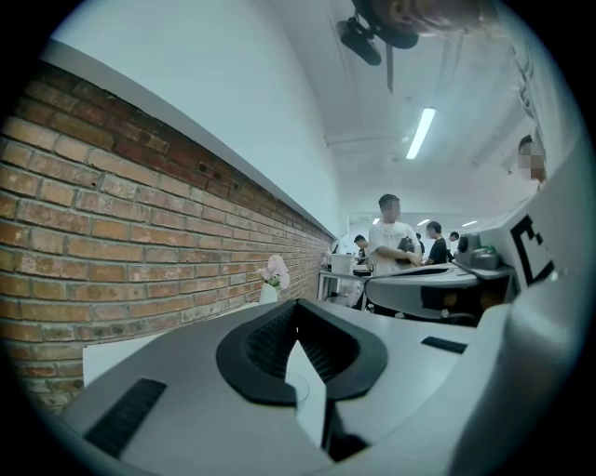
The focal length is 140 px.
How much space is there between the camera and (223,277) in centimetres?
58.3

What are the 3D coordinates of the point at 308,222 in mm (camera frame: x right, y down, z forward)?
(150, -136, 1637)

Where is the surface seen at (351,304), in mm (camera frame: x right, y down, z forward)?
(1180, 1501, 2676)

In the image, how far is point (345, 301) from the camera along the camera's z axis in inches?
110.89

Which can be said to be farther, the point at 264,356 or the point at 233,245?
the point at 233,245

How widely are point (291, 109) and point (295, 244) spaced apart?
113.8 centimetres

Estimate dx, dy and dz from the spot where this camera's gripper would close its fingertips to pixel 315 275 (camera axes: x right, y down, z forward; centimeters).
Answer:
(27.3, 55.5, 187.2)

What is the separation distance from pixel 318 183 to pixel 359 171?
2.429 m

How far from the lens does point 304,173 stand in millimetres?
1110

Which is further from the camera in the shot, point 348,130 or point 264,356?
point 348,130

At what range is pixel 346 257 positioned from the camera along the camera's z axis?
6.736ft

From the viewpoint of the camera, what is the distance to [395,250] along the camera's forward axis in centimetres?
95.9

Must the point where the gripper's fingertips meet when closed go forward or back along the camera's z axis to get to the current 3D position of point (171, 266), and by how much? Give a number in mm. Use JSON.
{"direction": "forward", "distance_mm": 265}

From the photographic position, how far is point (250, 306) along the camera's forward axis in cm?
70.4

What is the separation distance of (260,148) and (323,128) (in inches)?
72.63

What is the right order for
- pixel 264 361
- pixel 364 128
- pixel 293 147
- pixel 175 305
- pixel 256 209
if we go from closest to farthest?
pixel 264 361, pixel 175 305, pixel 256 209, pixel 293 147, pixel 364 128

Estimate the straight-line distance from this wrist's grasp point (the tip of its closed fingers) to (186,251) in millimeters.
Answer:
514

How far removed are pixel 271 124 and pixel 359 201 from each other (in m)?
3.174

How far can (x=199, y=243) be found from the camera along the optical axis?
47.9cm

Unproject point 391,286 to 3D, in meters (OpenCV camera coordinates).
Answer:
(0.082, 0.045, 0.102)

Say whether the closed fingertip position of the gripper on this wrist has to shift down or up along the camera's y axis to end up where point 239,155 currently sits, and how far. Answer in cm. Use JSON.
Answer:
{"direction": "up", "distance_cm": 35.4}

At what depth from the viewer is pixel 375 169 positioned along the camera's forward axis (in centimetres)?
303.2

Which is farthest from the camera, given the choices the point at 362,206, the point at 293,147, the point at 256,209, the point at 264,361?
the point at 362,206

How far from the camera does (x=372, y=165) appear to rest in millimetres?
2820

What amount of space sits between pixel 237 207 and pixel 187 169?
0.958 feet

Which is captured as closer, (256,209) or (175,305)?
(175,305)

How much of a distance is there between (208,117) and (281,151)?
0.488 metres
